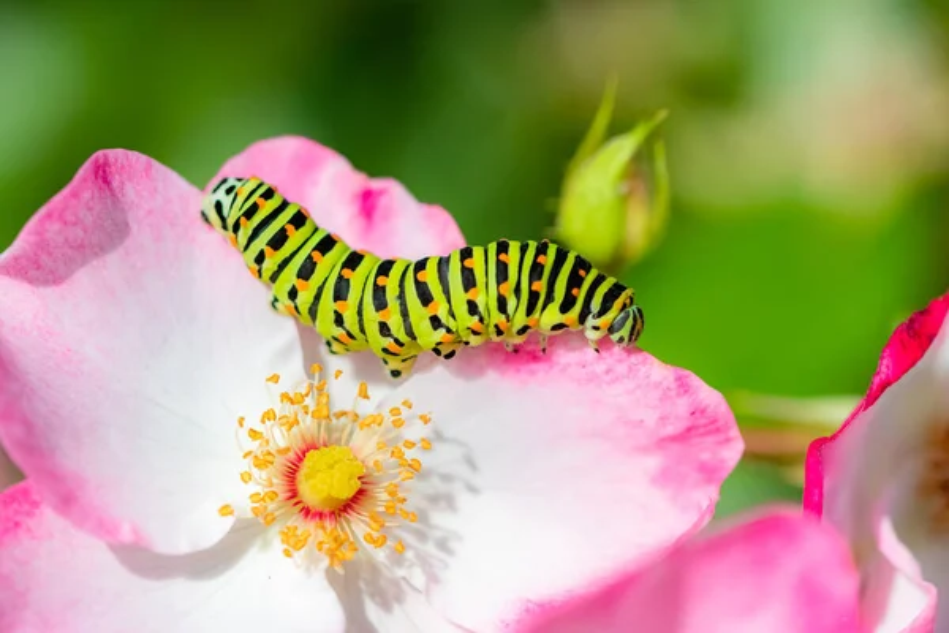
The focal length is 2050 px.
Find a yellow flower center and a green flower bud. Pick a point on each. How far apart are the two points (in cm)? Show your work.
Yellow flower center: at (332, 470), depth ~ 17.0 cm
Green flower bud: at (614, 193), depth ~ 18.0 cm
Gap in the image plane ~ 3.4 cm
Depth gap = 18.0 - 17.0 = 1.0 cm
Total distance = sqrt(gap in the image plane**2 + depth gap**2) = sqrt(3.4**2 + 1.0**2) = 3.5 cm
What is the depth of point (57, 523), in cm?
16.4
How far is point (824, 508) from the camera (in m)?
0.160
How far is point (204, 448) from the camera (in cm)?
17.3
